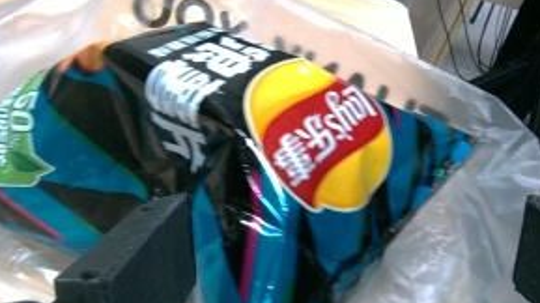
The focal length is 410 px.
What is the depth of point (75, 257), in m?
0.182
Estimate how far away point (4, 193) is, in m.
0.156
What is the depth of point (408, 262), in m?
0.221
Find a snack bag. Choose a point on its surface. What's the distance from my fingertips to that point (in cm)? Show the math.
Where the fingertips would meet: at (350, 212), depth ≈ 11.2 cm
Snack bag: at (180, 109), depth ≈ 12.4 cm
Forward = object depth − fingertip depth = 12.4 − 11.2 = 1.2 cm
Right of the fingertips ≈ -5.1 cm
Down from the fingertips ≈ -3.1 cm
Distance = √(forward² + right² + down²) = √(1.2² + (-5.1)² + (-3.1)²) = 6.1 cm
